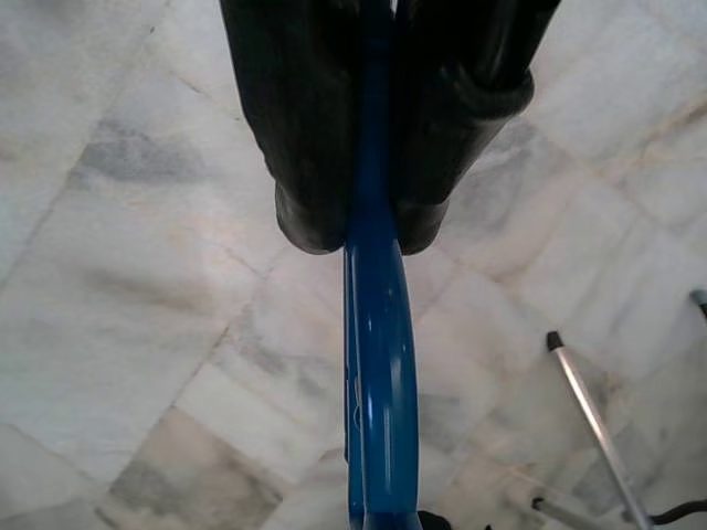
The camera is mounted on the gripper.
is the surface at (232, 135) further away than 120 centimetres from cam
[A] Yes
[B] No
B
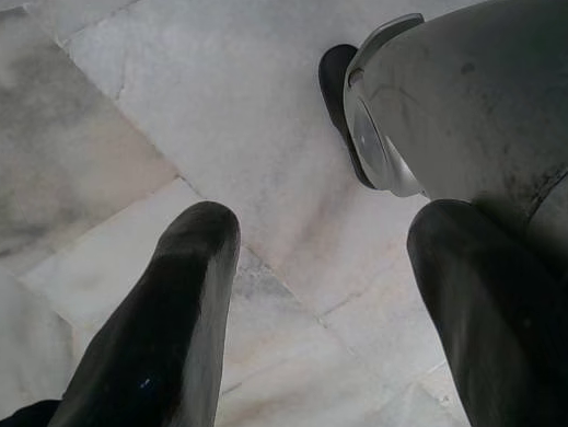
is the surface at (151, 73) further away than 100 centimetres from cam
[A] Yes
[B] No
B
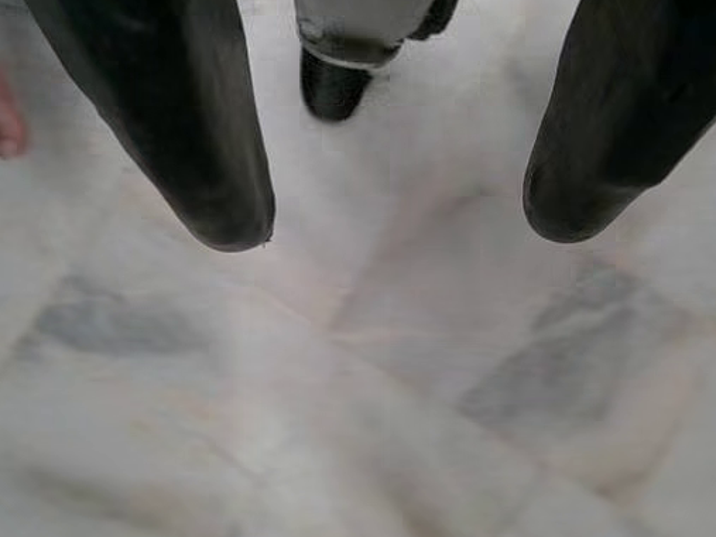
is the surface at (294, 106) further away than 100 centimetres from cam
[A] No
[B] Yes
A
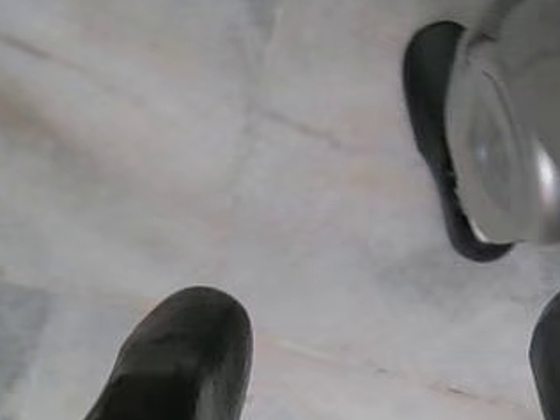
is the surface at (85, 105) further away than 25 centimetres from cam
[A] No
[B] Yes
B
